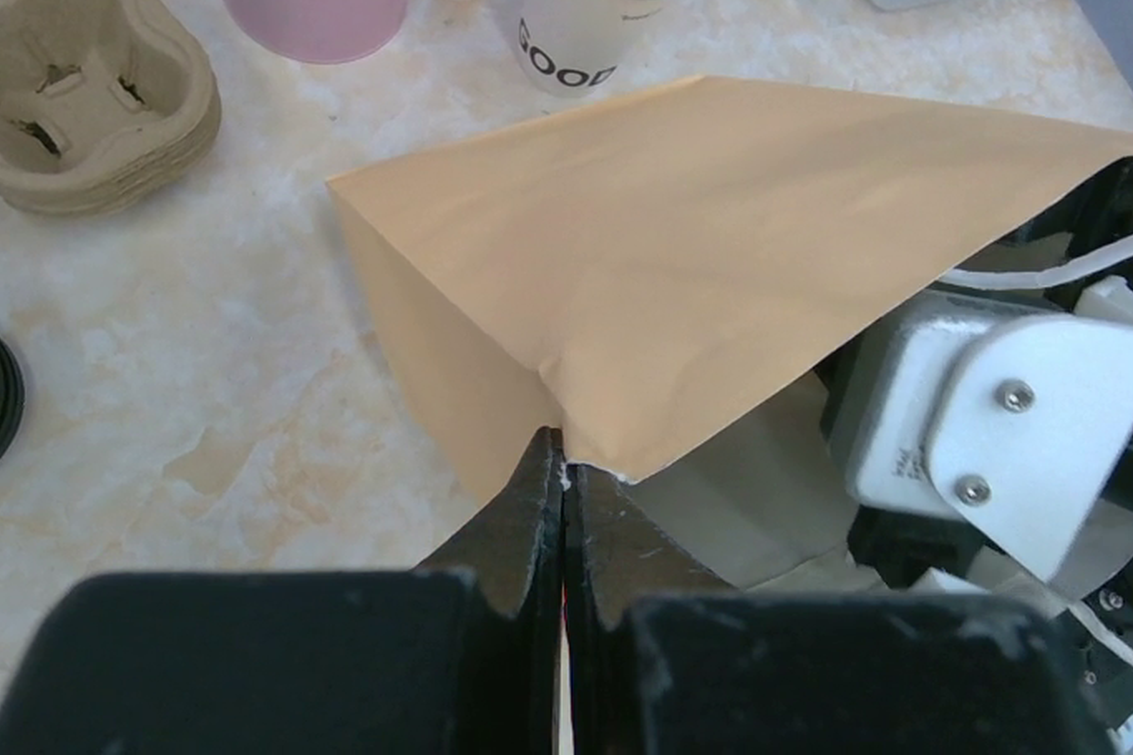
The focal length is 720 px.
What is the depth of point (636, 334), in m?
0.15
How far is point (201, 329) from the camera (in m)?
0.36
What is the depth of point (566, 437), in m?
0.14
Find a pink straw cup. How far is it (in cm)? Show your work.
Location: (322, 24)
Opposite edges: (229, 10), (405, 10)
Apparent span = 405 - 229 = 176 px
Actual span ~ 9.6 cm
Distance from the camera = focal length * actual span / apparent span = 720 * 9.6 / 176 = 39.3 cm
